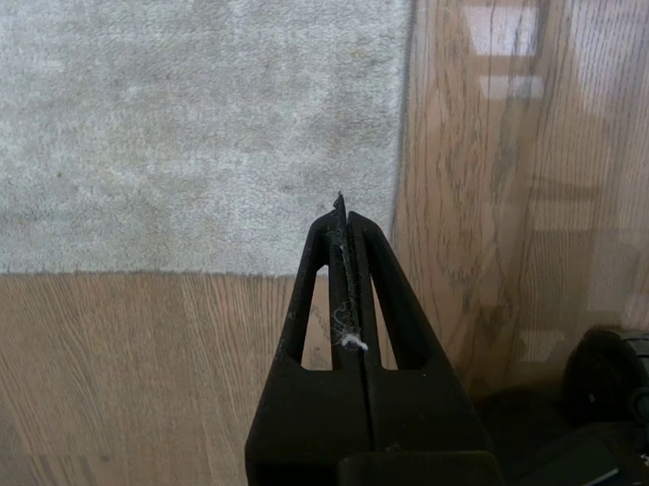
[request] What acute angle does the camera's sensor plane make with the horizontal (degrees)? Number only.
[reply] 23
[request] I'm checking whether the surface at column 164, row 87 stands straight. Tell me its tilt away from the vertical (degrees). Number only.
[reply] 89
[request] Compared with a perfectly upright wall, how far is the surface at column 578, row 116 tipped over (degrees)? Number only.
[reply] 90
